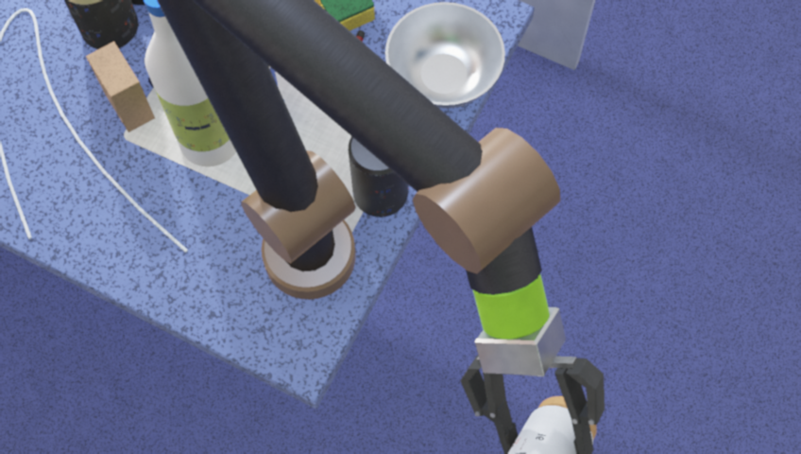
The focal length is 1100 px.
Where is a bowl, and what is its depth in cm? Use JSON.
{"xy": [447, 52], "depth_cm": 138.4}
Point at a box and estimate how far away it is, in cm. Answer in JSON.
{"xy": [121, 86], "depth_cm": 127.1}
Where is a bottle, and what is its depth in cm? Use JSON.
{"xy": [184, 96], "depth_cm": 117.4}
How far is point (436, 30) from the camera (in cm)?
137.9
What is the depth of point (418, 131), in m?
0.85
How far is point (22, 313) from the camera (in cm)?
190.0
